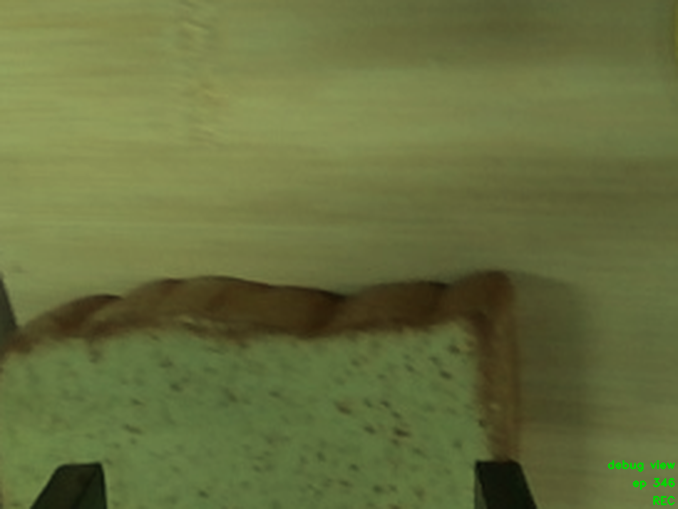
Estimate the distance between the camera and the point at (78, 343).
24.4 centimeters

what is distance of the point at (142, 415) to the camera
24.8 centimeters

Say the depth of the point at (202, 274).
24.7 centimeters

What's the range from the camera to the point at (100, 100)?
23.4 centimeters

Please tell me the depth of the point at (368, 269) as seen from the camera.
23.2 centimeters

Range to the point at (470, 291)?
21.8 centimeters

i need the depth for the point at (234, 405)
23.8 centimeters

